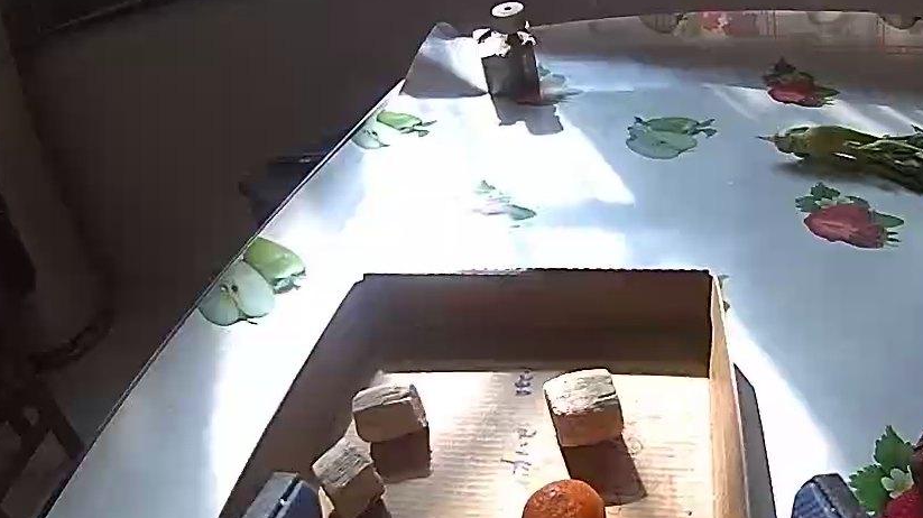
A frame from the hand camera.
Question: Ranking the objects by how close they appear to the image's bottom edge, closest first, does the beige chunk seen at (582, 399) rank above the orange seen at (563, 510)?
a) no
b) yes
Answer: a)

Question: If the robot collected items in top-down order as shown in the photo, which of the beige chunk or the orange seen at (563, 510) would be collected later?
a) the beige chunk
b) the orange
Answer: b)

